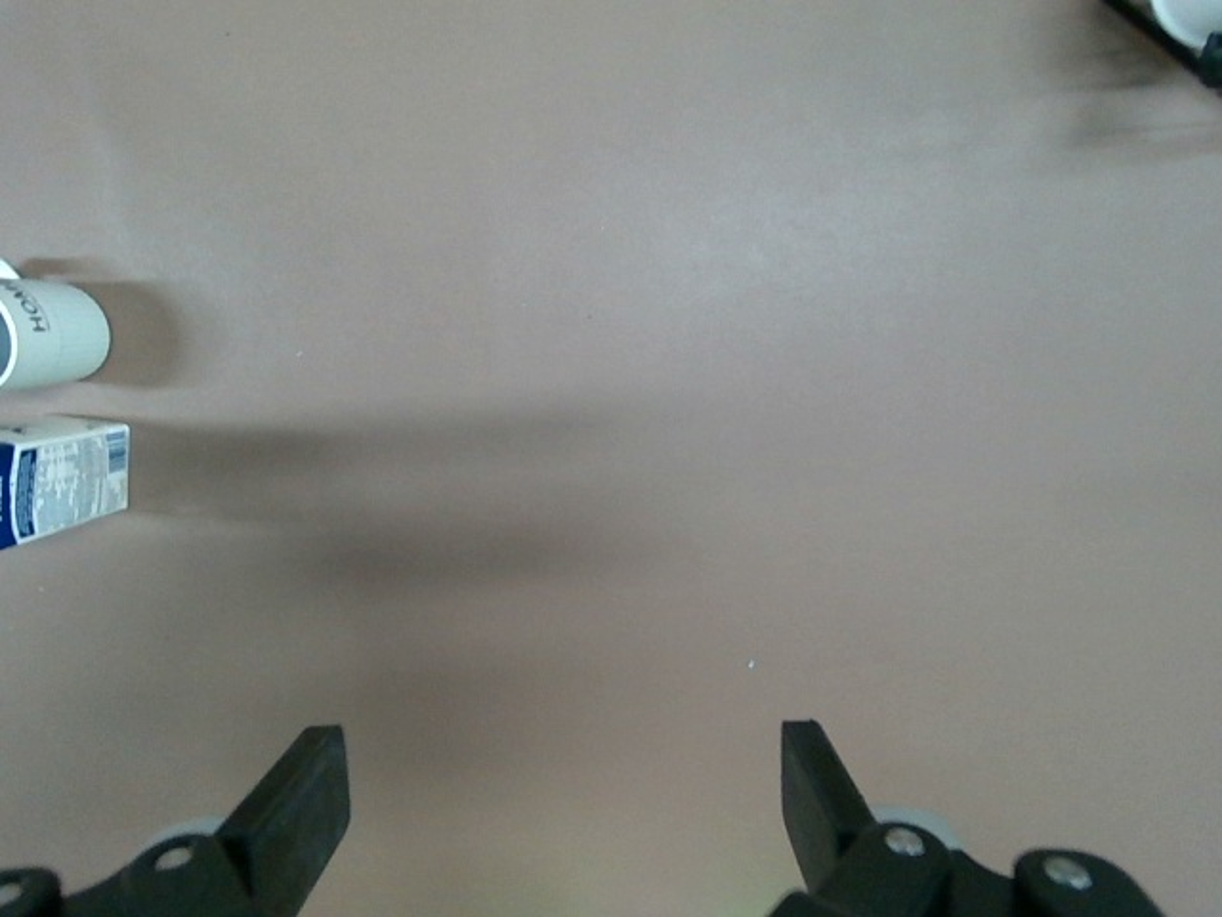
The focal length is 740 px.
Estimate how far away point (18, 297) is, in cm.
48.7
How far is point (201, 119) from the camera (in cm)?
54.7
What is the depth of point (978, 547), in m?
0.59
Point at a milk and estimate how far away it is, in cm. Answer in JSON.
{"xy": [67, 480], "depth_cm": 53.5}
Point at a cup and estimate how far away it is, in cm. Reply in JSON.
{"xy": [56, 335], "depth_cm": 51.8}
